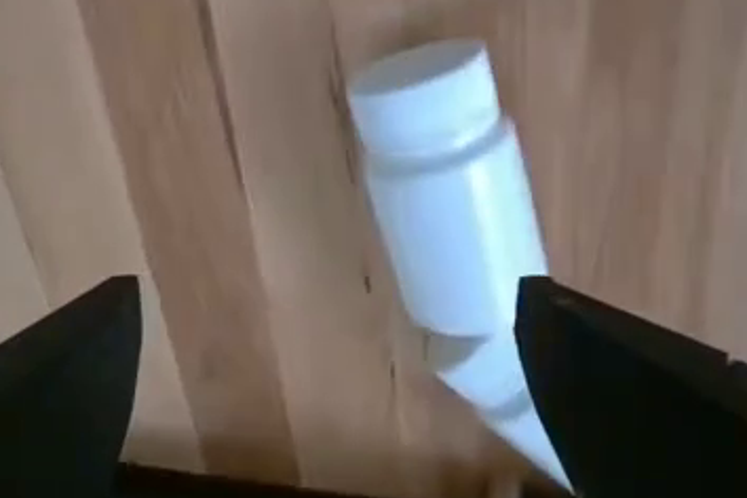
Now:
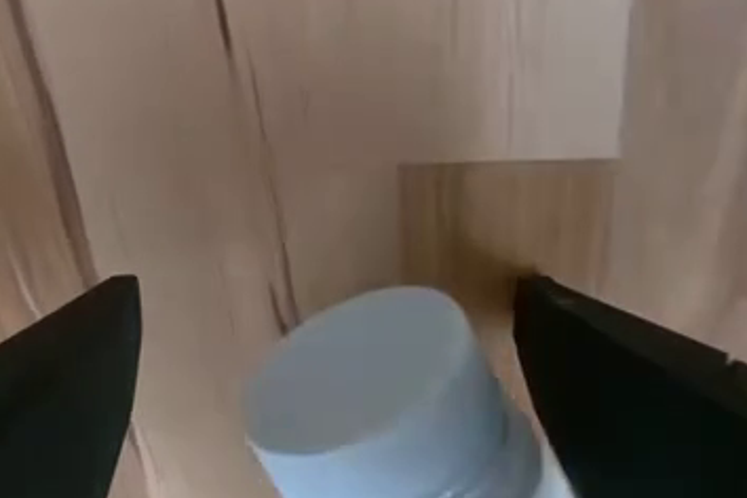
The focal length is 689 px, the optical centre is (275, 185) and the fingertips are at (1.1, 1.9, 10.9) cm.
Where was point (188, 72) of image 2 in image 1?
out of view
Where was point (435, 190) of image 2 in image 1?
[424, 1]
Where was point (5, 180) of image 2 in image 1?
[170, 25]
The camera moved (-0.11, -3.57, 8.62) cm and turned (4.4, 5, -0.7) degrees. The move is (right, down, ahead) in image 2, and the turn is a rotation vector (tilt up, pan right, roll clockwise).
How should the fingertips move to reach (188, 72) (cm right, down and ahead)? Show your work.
Same point in image 1: out of view, so can't triangulate
Depth ≈ 11.2 cm
Right of the camera = (x - centre x) · depth / focal length = (188 - 275) · 11.2 / 689 = -1.4 cm
Down from the camera = (y - centre y) · depth / focal length = (72 - 185) · 11.2 / 689 = -1.8 cm
Offset = (right, down, depth) - fingertips = (-1.4, -1.8, 11.2) - (1.1, 1.9, 10.9) = (-2.5, -3.7, 0.3) cm
Would the fingertips close on that exact spot? no
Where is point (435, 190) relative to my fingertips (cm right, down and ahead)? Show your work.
Same point in image 1: (424, 1)
Lens distortion: small
With the camera's turn undone = (424, 1) rotated by (-4.4, -5, 0.7) degrees = (362, 60)
Parallax in y = 60 - 190 = -130 px
Pixels from centre = 60 - 185 = -125 px
Depth = (focal length · move down - pixels from centre · move ahead) / parallax = (689 · (-3.57) - (-125) · 8.62) / (-130) = (-2459.73 - (-1077.5)) / (-130) = -1382.23 / (-130) = 10.6 cm
Right of the camera = (x - centre x) · depth / focal length = (435 - 275) · 10.6 / 689 = 2.5 cm
Down from the camera = (y - centre y) · depth / focal length = (190 - 185) · 10.6 / 689 = 0.1 cm
Offset = (right, down, depth) - fingertips = (2.5, 0.1, 10.6) - (1.1, 1.9, 10.9) = (1.4, -1.8, -0.3) cm
Would the fingertips close on that exact spot? maybe
